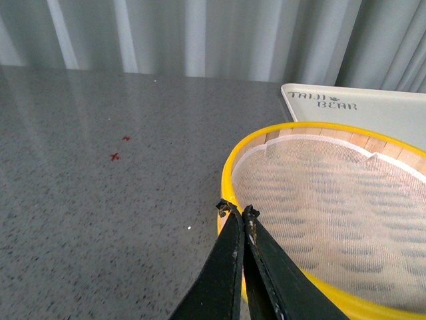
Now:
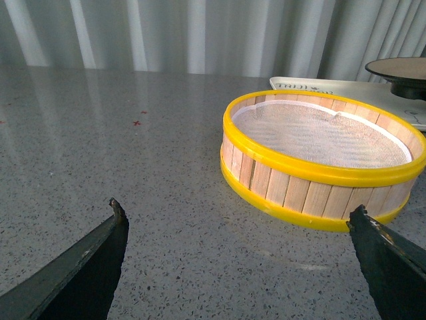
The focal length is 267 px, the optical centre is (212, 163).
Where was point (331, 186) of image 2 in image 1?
out of view
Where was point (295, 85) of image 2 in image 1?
[311, 95]
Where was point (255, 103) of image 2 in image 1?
[265, 140]
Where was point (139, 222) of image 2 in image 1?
out of view
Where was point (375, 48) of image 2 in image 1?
[408, 50]
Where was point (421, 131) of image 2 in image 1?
out of view
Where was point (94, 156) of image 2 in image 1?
[51, 217]
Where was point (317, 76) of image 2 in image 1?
[334, 81]
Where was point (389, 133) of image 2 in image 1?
out of view
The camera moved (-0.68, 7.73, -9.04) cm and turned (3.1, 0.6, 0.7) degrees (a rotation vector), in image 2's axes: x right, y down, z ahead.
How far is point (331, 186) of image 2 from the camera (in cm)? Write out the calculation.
Match in image 1: out of view, so can't triangulate
Depth ≈ 22.2 cm
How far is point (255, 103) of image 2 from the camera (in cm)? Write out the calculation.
Match in image 1: (265, 140)
Lens distortion: small
Corrected for the turn = (265, 140) rotated by (-3.1, -0.6, -0.7) degrees = (262, 154)
Shift in y = 154 − 103 = 51 px
Pixels from centre = 154 − 163 = -9 px
Depth = (focal length × move down − pixels from centre × move ahead) ÷ shift = (267 × 7.73 − (-9) × (-9.04)) ÷ 51 = (2063.91 − 81.36) ÷ 51 = 1982.55 ÷ 51 = 38.9 cm
